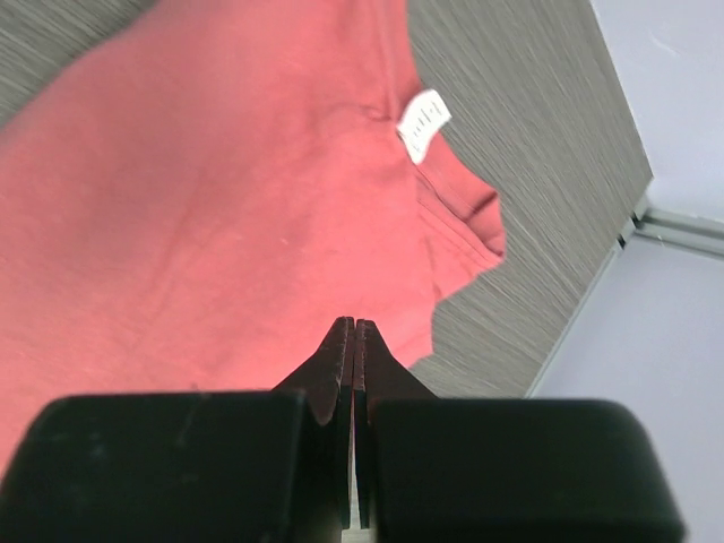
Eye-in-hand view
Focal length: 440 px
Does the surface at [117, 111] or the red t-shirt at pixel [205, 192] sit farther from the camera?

Probably the red t-shirt at pixel [205, 192].

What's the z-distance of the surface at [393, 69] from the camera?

The depth is 22.7 cm.

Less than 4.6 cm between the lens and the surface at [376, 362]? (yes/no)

no

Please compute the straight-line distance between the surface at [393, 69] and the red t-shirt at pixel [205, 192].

Around 11.5 cm, point to point.

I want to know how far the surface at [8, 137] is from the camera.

The camera is 14.8 cm from the surface at [8, 137].

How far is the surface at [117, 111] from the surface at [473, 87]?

Best guess: 19.4 cm.

